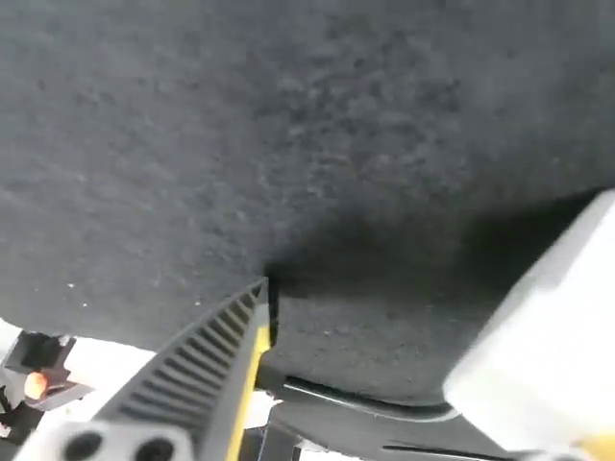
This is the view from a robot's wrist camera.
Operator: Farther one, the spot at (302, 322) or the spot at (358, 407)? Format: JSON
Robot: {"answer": "spot at (358, 407)"}
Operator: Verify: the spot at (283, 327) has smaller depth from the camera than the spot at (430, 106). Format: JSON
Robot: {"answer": false}
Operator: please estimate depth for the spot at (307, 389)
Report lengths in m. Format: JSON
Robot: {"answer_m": 0.194}
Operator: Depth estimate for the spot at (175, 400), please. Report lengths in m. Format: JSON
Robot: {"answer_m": 0.084}
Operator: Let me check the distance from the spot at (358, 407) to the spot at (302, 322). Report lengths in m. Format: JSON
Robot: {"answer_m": 0.070}
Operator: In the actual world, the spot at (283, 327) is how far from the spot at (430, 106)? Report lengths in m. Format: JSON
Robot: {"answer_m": 0.099}
